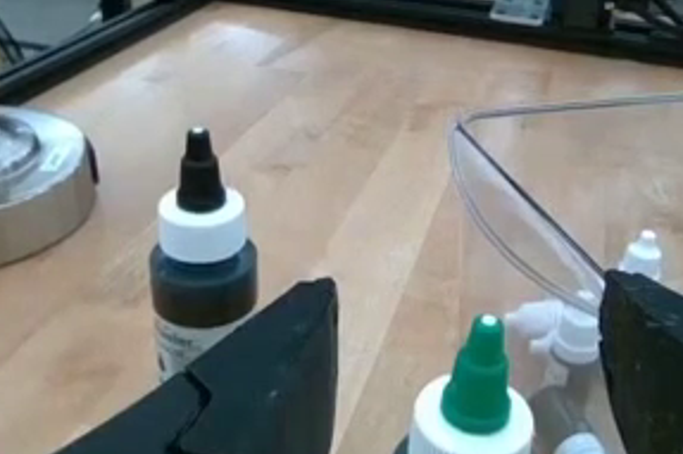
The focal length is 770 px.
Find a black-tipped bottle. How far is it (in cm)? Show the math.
Position in the image: (203, 262)
Opposite edges: (153, 254), (255, 254)
Apparent size = 255 - 153 = 102 px
Physical size ≈ 3.2 cm
Depth = focal length · physical size / apparent size = 770 · 3.2 / 102 = 24.2 cm
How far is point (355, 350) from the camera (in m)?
0.326
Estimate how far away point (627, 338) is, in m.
0.094
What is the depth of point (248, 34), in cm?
66.9
